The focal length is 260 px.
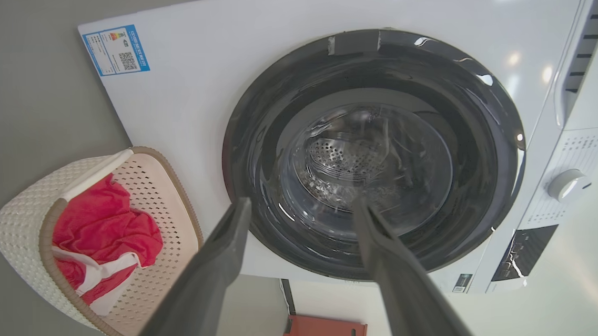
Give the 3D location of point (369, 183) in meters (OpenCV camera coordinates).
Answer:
(0.143, 0.030, 0.517)

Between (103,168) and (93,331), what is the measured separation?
35.6 cm

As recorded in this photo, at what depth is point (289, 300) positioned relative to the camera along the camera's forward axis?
163.9 cm

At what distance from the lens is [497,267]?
0.542m

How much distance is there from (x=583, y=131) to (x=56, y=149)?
33.14 inches

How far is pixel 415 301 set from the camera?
0.063 meters

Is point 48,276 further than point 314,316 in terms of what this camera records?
No

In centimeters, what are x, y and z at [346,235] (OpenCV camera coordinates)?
(10.5, 14.9, 56.7)

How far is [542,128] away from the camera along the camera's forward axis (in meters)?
0.370

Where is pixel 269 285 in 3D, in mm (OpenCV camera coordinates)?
(-162, 647, 1414)

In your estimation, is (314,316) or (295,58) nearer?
(295,58)

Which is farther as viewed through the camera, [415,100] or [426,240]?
[426,240]

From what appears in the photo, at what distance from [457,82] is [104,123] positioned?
2.015 ft

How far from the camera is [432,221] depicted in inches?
19.01

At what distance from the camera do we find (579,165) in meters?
0.393

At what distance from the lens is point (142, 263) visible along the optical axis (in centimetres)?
47.1

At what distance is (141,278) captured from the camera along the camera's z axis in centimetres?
52.1

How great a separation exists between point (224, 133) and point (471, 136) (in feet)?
1.335

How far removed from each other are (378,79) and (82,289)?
521mm

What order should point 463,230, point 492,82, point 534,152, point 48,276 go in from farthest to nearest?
point 463,230 → point 534,152 → point 492,82 → point 48,276

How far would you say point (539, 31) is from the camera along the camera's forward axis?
30.5cm

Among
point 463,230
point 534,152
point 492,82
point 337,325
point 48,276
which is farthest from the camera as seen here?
point 337,325

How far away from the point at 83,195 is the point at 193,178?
185 mm
